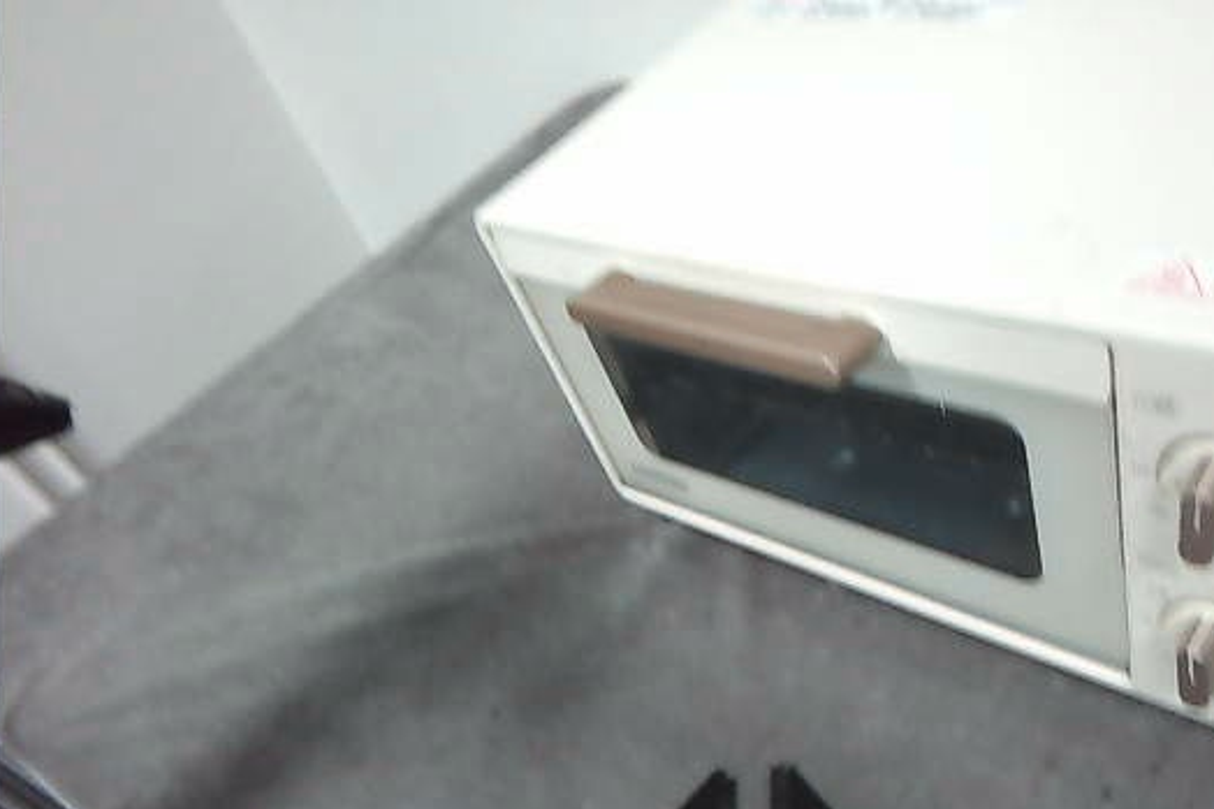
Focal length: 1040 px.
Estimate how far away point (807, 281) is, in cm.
36.1
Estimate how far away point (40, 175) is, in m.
1.30
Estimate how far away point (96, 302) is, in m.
1.39
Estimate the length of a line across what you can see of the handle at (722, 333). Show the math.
Real size ≈ 2.3 cm
Endpoints: (717, 360), (729, 301)
Apparent size = √((729 − 717)² + (360 − 301)²) = 60 px
